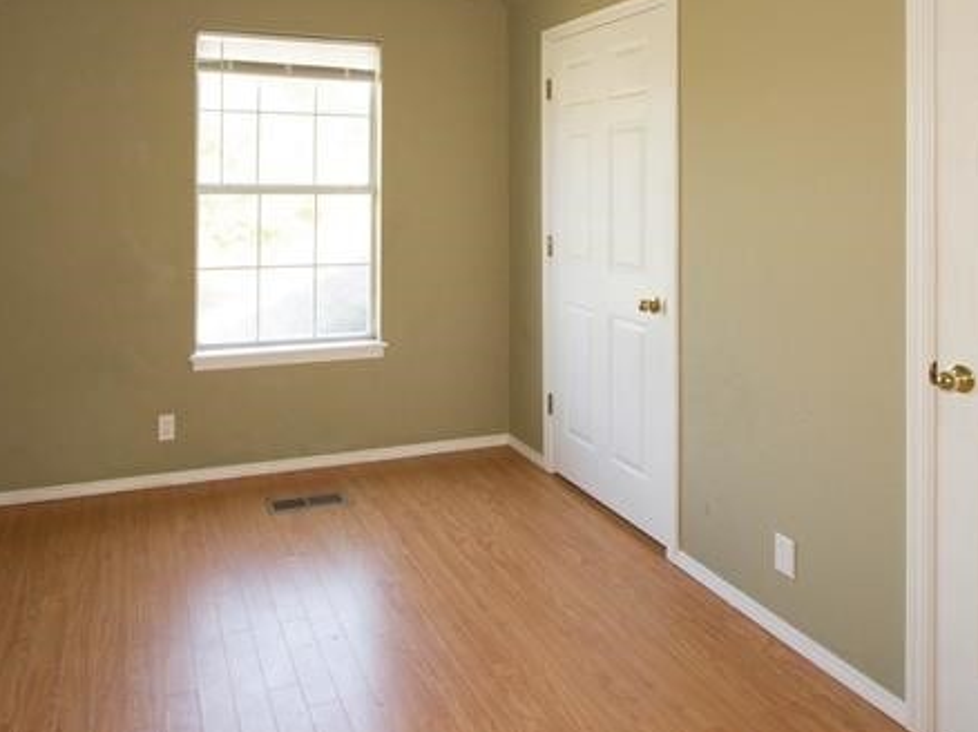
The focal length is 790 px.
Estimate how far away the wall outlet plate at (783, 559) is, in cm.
250.2
